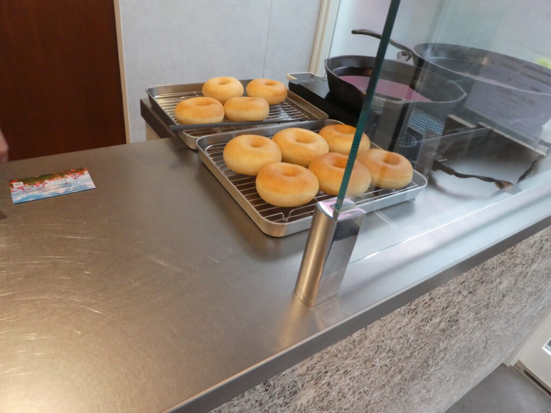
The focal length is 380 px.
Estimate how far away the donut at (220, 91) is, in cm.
76.0
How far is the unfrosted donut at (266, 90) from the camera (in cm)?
79.1
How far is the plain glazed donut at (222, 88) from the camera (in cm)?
76.0
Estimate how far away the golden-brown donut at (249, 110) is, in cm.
69.8
